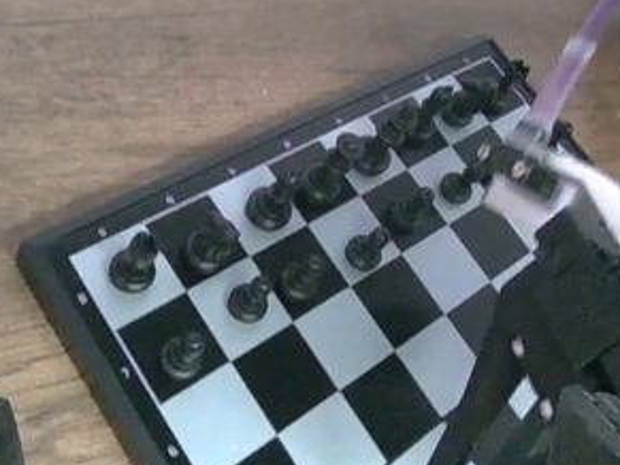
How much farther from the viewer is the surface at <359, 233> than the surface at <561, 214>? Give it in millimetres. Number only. 122
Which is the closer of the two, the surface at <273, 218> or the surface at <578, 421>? surface at <578, 421>
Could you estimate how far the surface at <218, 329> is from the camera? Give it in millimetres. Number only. 324
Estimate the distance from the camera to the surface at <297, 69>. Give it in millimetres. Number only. 416
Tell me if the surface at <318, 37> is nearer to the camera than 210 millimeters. No.
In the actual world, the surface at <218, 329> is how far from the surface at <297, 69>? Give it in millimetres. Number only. 153
